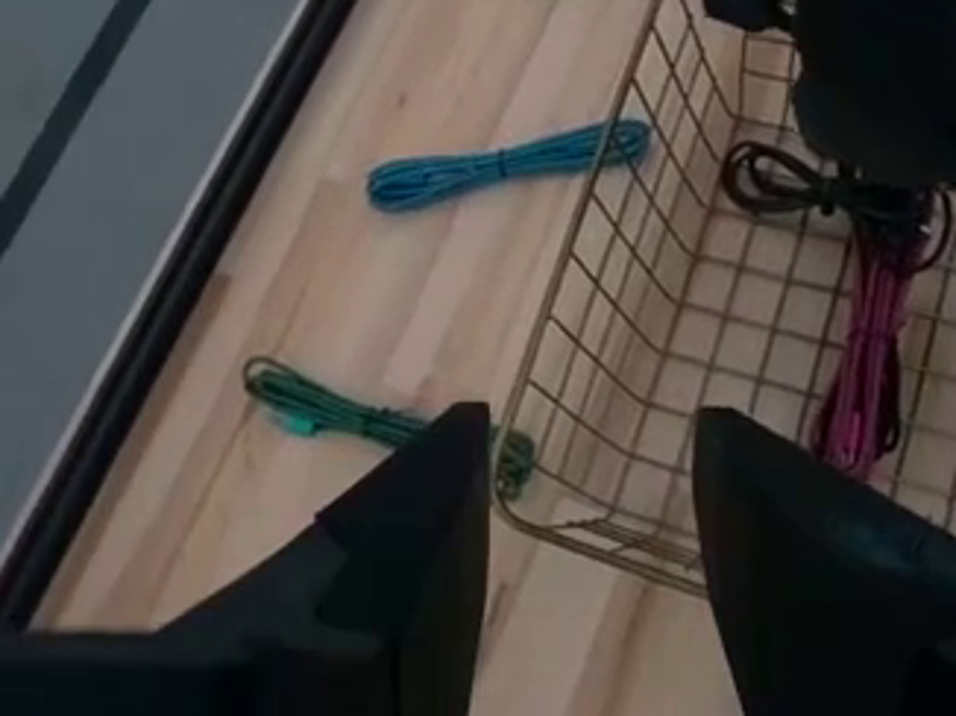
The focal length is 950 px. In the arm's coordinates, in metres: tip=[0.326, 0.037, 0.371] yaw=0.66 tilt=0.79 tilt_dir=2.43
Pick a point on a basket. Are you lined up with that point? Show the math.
Basket: pixel (693, 312)
Going straight down, the gripper lands at: (703, 658)
Error right in the picture ≈ 0.008 m
Error up in the picture ≈ 0.172 m
Picture right, in the arm's axes = (cos(yaw), sin(yaw)) = (cos(0.66), sin(0.66)) = (0.790, 0.613)
Picture up, in the arm's axes = (-sin(yaw), cos(yaw)) = (-0.613, 0.790)
Move = error right * picture right + error up * picture up = 0.008 * (0.790, 0.613) + 0.172 * (-0.613, 0.790) = (-0.099, 0.141) m
Goal = tip + move = (0.326, 0.037) + (-0.099, 0.141) = (0.227, 0.178) m
Length of the move = sqrt((-0.099)^2 + 0.141^2) = 0.172 m
Lined up (within 0.02 m)? 0.172 >= 0.02, so no
